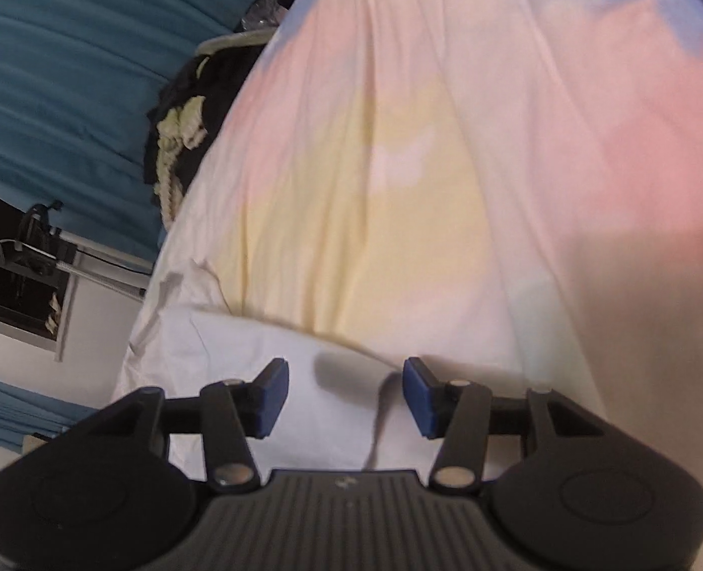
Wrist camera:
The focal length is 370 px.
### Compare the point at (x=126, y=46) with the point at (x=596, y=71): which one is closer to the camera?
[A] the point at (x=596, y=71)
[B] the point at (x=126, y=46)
[A] the point at (x=596, y=71)

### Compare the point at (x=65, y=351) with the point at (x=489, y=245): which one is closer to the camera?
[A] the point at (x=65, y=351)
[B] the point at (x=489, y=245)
[B] the point at (x=489, y=245)

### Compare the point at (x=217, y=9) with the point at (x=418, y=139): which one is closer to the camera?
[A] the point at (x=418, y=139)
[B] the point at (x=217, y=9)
[A] the point at (x=418, y=139)

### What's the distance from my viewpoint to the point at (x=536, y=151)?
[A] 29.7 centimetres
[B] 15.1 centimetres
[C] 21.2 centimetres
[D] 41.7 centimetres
[B] 15.1 centimetres

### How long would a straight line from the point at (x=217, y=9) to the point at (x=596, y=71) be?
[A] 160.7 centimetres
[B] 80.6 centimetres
[A] 160.7 centimetres

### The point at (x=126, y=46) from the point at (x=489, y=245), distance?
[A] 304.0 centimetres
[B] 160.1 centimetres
[B] 160.1 centimetres

